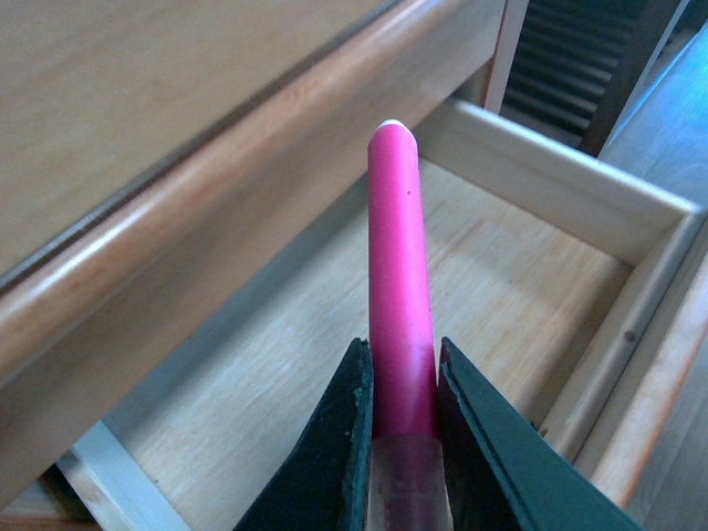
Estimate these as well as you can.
> I want to know how far the pink marker at (397, 277) is from the camera. Tell me briefly.
From the lens, the pink marker at (397, 277) is about 102 mm away.
> Which one's nearer, point (412, 287) or point (50, 178)? Tell me briefly.
Comparing how far point (412, 287) and point (50, 178) are from the camera, the nearer is point (412, 287).
> Depth reading at point (576, 282)? Tell me briefly.
The range from the camera to point (576, 282) is 330 mm.
